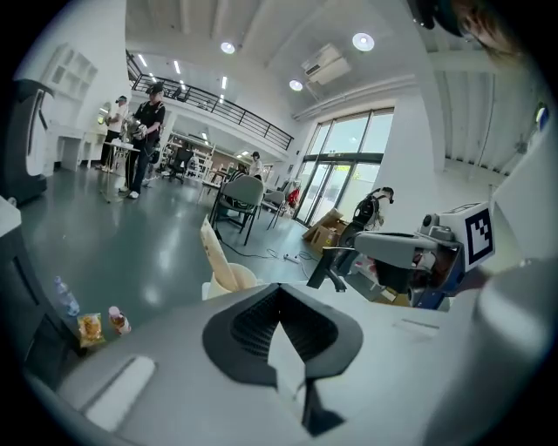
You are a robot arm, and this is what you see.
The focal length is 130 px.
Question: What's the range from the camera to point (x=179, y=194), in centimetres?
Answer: Approximately 235.6 centimetres.

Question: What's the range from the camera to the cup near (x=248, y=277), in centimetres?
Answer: Approximately 25.0 centimetres.

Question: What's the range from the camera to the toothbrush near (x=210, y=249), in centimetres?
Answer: Approximately 19.4 centimetres.

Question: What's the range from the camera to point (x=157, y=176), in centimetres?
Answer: Approximately 300.4 centimetres.

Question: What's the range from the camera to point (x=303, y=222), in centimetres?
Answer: Approximately 458.8 centimetres.

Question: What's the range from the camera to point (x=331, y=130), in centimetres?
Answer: Approximately 436.1 centimetres.

